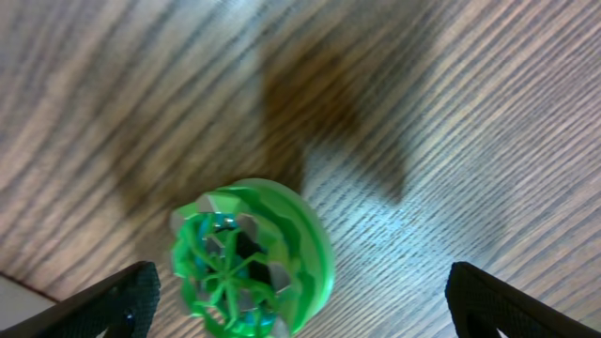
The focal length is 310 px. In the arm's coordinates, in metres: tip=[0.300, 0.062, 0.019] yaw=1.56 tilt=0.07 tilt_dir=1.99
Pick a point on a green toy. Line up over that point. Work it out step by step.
Green toy: pixel (254, 253)
Where the gripper would land: (297, 279)
Error right in the image ≈ -0.012 m
Error up in the image ≈ 0.014 m
Image right, in the arm's axes = (cos(yaw), sin(yaw)) = (cos(1.56), sin(1.56)) = (0.011, 1.000)
Image up, in the arm's axes = (-sin(yaw), cos(yaw)) = (-1.000, 0.011)
Move = error right · image right + error up · image up = -0.012 · (0.011, 1.000) + 0.014 · (-1.000, 0.011) = (-0.014, -0.012) m
New position = tip + move = (0.300, 0.062) + (-0.014, -0.012) = (0.286, 0.050) m
Length of the move = √((-0.014)² + (-0.012)²) = 0.018 m
Already lined up (within 0.02 m)? 0.018 < 0.02, so yes
